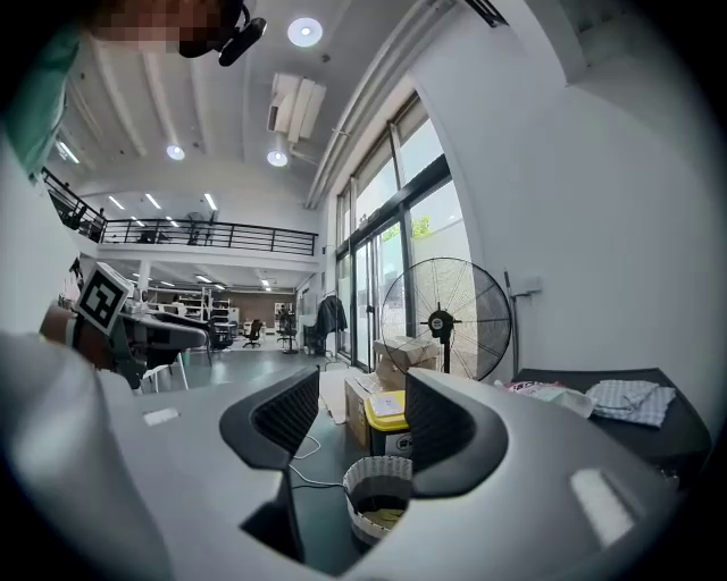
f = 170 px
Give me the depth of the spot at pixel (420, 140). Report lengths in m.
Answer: Roughly 1.845 metres from the viewpoint.
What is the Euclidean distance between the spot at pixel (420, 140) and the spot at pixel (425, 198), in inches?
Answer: Approximately 36.2 inches.
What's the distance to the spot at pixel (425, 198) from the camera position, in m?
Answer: Roughly 1.858 metres from the viewpoint.
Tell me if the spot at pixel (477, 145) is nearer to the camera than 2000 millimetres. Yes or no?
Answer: yes
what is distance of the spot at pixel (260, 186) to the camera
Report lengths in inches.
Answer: Estimated at 171.9 inches.
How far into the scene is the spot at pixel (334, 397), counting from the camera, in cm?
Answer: Roughly 197.9 centimetres from the viewpoint.
